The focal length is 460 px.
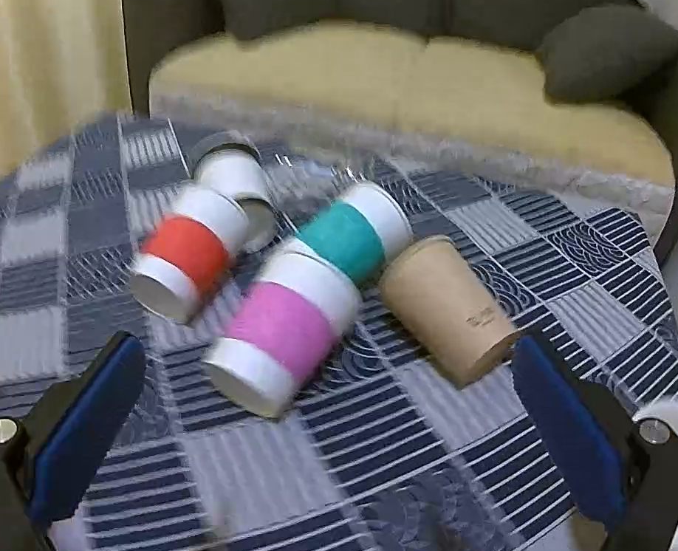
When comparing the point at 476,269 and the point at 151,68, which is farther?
the point at 151,68

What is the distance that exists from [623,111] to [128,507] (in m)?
1.025

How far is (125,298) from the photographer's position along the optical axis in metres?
0.348

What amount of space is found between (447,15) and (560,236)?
0.959m

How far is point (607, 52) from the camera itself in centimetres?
70.5

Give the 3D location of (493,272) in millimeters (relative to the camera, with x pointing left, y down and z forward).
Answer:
(-140, 0, 396)

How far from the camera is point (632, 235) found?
44.2 centimetres

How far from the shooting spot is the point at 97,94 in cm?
105.9

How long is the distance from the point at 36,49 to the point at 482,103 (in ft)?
3.377

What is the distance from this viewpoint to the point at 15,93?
31.88 inches

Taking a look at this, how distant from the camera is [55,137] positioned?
979mm

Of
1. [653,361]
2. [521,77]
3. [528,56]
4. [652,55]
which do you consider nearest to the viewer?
[653,361]

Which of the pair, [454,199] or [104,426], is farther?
[454,199]

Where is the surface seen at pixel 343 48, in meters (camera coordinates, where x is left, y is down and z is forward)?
(-0.012, -0.522, 0.956)

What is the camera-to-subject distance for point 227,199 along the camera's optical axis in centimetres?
34.5

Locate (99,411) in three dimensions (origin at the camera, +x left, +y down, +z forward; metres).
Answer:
(0.052, 0.032, 0.088)

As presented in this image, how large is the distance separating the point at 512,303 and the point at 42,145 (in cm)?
112.9

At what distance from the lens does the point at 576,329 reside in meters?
0.343

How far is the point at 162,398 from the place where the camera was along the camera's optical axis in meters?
0.284

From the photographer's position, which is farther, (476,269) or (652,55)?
(652,55)

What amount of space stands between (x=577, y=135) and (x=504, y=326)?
2.003ft

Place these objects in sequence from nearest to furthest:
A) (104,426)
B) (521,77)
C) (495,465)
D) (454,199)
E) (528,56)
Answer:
(104,426) < (495,465) < (454,199) < (521,77) < (528,56)

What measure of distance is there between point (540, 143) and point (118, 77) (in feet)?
3.685
